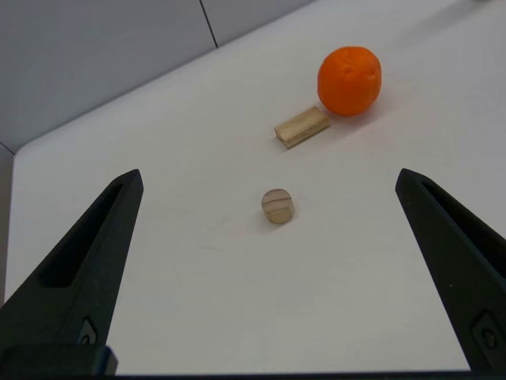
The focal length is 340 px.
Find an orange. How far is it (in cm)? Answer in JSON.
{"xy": [350, 72], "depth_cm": 36.7}
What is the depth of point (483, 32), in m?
0.442
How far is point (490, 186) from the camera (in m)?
0.322
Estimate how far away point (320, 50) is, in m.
0.513
